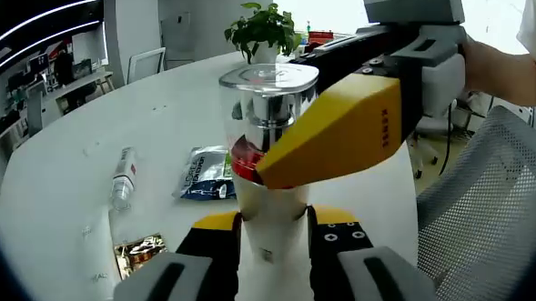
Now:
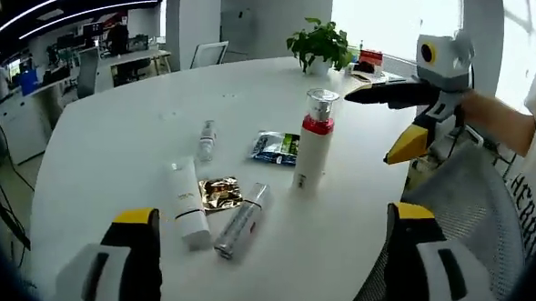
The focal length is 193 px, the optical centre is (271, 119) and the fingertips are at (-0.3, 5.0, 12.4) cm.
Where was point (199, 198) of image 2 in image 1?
[115, 279]
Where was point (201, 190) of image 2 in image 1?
[119, 263]
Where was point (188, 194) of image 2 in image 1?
[98, 277]
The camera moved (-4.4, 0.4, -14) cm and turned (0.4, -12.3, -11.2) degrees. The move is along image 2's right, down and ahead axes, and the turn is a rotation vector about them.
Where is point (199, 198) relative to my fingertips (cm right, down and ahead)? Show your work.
Same point in image 1: (115, 279)
Lens distortion: too large to triangulate
Depth by eye ≈ 24.6 cm
Right of the camera ≈ -10.3 cm
Down from the camera ≈ 11.3 cm
From the fingertips = (right, down, depth) - fingertips = (-10.3, 11.3, 24.6) - (-0.3, 5.0, 12.4) = (-10.0, 6.3, 12.2) cm
Between the fingers? no
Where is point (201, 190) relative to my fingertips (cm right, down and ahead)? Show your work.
Same point in image 1: (119, 263)
Lens distortion: too large to triangulate
Depth by eye ≈ 28.1 cm
Right of the camera ≈ -11.3 cm
Down from the camera ≈ 11.4 cm
From the fingertips = (right, down, depth) - fingertips = (-11.3, 11.4, 28.1) - (-0.3, 5.0, 12.4) = (-11.0, 6.4, 15.7) cm
Between the fingers? no
